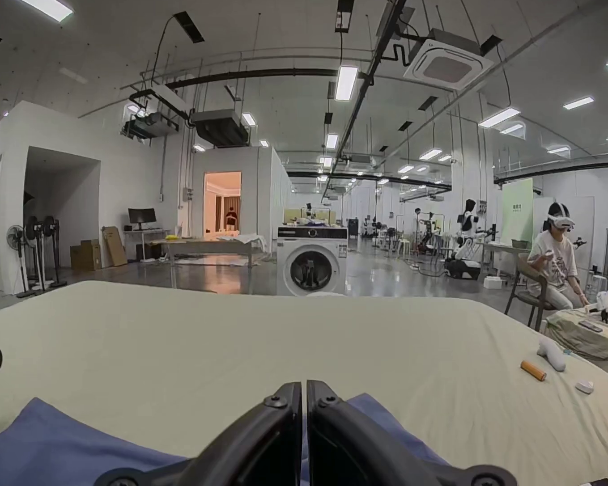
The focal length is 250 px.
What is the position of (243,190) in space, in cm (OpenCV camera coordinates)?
(-169.8, -150.1, 695.3)

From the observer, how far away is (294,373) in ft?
1.457

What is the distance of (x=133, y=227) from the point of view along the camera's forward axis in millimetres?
5238

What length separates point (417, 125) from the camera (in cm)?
841.1

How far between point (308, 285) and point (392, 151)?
25.544ft

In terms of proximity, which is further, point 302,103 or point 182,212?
point 302,103

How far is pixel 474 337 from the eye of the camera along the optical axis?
58.0cm

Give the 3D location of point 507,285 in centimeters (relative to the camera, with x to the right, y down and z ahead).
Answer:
(378.5, 68.1, 368.8)

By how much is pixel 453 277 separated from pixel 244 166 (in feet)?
19.374

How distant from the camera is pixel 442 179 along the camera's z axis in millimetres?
8024

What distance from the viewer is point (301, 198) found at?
8.158 metres

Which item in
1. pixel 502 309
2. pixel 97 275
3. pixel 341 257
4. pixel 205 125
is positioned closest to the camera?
pixel 341 257

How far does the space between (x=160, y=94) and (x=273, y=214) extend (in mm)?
4381

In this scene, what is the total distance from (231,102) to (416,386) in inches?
370.44

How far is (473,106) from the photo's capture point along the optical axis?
19.039ft

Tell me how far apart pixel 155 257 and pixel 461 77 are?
712.8 centimetres

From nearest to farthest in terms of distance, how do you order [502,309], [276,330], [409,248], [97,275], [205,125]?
1. [276,330]
2. [502,309]
3. [97,275]
4. [205,125]
5. [409,248]

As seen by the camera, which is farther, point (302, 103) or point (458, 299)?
point (302, 103)

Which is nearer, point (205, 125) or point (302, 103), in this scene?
point (205, 125)

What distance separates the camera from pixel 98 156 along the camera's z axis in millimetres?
4101

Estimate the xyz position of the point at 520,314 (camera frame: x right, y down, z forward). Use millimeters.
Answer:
(2577, 770, 2214)

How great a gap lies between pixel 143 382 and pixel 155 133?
718.4cm

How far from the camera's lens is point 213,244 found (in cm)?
197.9
